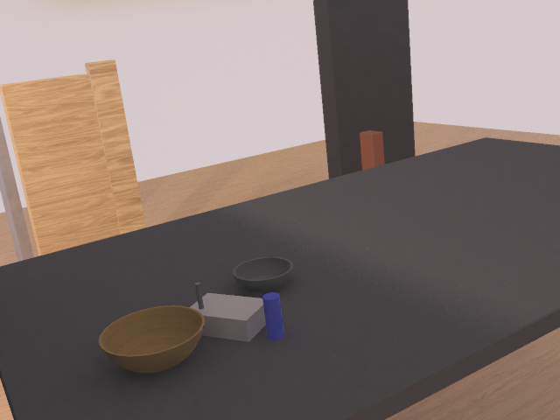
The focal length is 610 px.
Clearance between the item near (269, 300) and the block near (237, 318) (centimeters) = 1.8
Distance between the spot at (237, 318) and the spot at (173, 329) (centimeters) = 9.2
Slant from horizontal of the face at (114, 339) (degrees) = 61
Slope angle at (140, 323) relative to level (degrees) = 63
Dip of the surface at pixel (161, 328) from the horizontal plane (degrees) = 51
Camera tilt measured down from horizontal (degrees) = 16
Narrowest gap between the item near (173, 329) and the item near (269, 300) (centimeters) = 7.8
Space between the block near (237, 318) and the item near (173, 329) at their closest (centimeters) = 1.0
